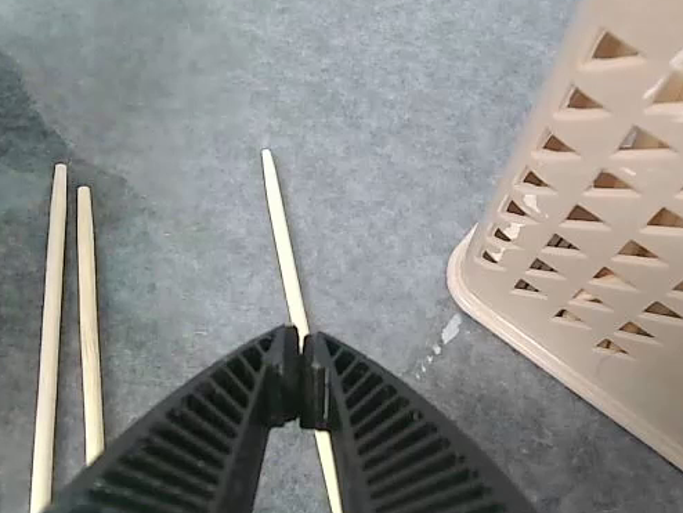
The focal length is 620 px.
**Distance of the loose chopstick near [282, 232] from the lens (inches)? Use a full sentence.**
The loose chopstick near [282, 232] has a depth from the camera of 9.6 inches.

**Would you say the surface at [557, 343] or the surface at [492, 69] is farther from the camera? Use a full sentence.**
Between the surface at [557, 343] and the surface at [492, 69], the more distant from the lens is the surface at [492, 69].

**Quick one: the surface at [216, 508] nearer the lens than the surface at [238, 94]? Reply YES or NO.**
YES

**In this image, which is closer: the surface at [75, 130] or the surface at [198, 488]? Use a full sentence.**
Checking the surface at [75, 130] against the surface at [198, 488], the one with less depth is the surface at [198, 488].

